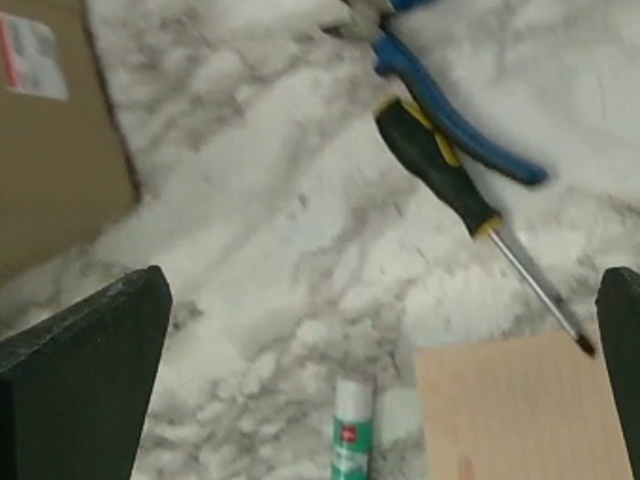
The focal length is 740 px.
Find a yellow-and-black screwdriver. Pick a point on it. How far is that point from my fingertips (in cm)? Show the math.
Where the fingertips would meet: at (379, 286), depth ≈ 14.9 cm
Yellow-and-black screwdriver: at (416, 145), depth ≈ 36.2 cm
Ahead = object depth - fingertip depth = 36.2 - 14.9 = 21.3 cm
Right of the fingertips ≈ 1.0 cm
Down from the fingertips ≈ -4.1 cm
Straight-line distance = √(ahead² + right² + down²) = √(21.3² + 1.0² + (-4.1)²) = 21.7 cm
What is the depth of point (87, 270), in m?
0.516
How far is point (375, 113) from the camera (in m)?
0.374
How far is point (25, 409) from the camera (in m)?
0.095
